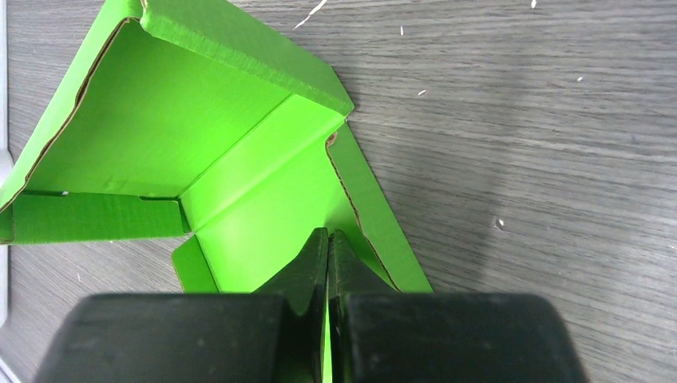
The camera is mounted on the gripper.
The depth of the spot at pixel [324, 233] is 5.4 in.
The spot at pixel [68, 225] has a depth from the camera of 5.6 in.
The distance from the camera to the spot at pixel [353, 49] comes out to 5.0 in.
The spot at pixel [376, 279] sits 3.6 in from the camera.
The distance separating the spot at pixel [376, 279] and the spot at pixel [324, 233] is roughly 1.9 in.
